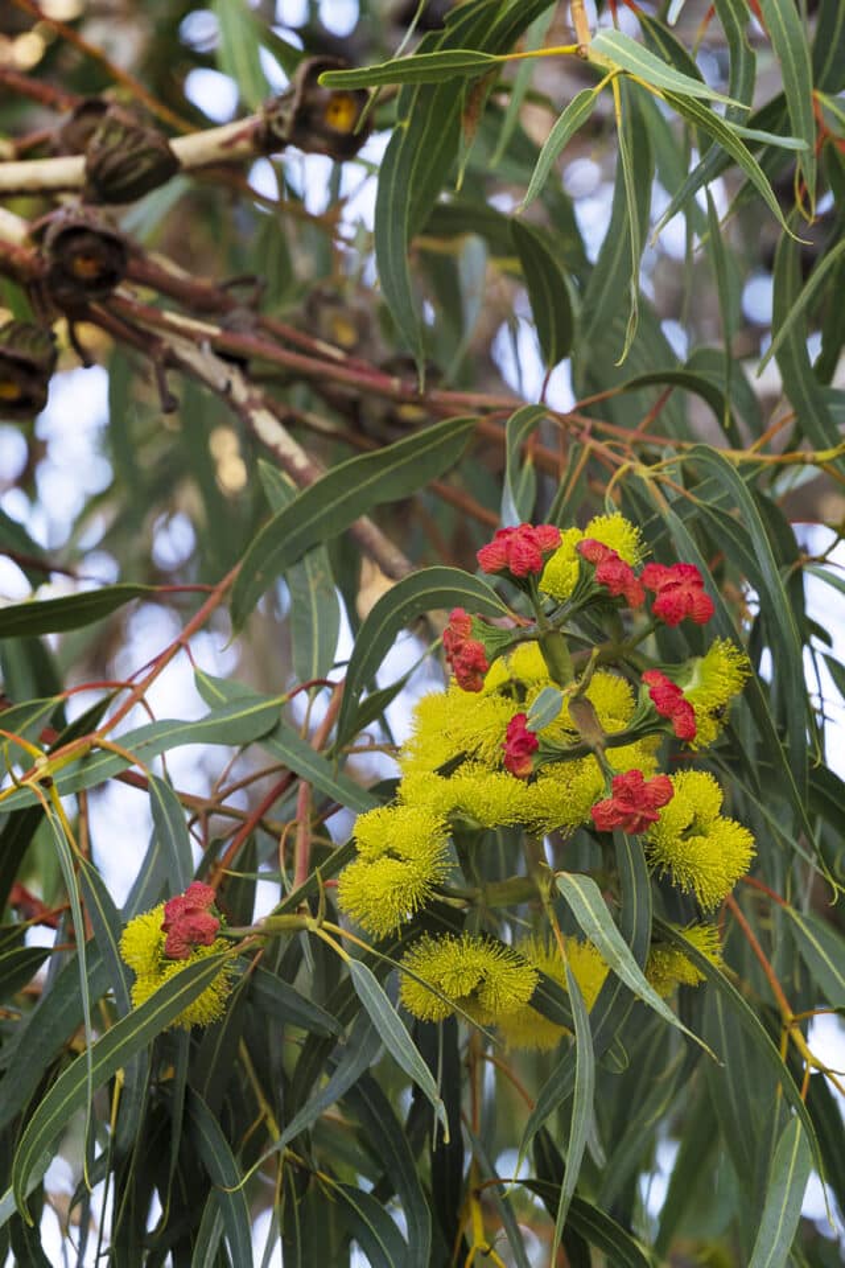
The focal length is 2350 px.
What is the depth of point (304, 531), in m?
0.904
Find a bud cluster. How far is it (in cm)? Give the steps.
Position in the image: (552, 764)
Endpoints: (437, 1017), (639, 538)
Apparent size = sqrt((639 - 437)^2 + (1017 - 538)^2) = 520 px
Physical size ≈ 15.9 cm
Depth = focal length * physical size / apparent size = 2350 * 15.9 / 520 = 71.9 cm
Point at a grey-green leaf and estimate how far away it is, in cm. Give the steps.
Position in the image: (345, 503)
Endpoints: (231, 598), (474, 419)
Apparent size = sqrt((474 - 231)^2 + (598 - 419)^2) = 302 px
Physical size ≈ 11.7 cm
Depth = focal length * physical size / apparent size = 2350 * 11.7 / 302 = 91.0 cm
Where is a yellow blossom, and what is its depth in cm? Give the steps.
Position in the image: (699, 840)
Endpoints: (681, 772), (717, 905)
Apparent size = sqrt((717 - 681)^2 + (905 - 772)^2) = 138 px
Physical size ≈ 4.2 cm
Depth = focal length * physical size / apparent size = 2350 * 4.2 / 138 = 71.5 cm
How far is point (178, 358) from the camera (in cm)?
109.7
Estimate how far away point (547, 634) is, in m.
0.722
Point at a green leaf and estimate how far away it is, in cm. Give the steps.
Position in the image: (770, 601)
Endpoints: (714, 451), (802, 794)
Apparent size = sqrt((802 - 714)^2 + (794 - 451)^2) = 354 px
Physical size ≈ 12.0 cm
Depth = focal length * physical size / apparent size = 2350 * 12.0 / 354 = 79.7 cm
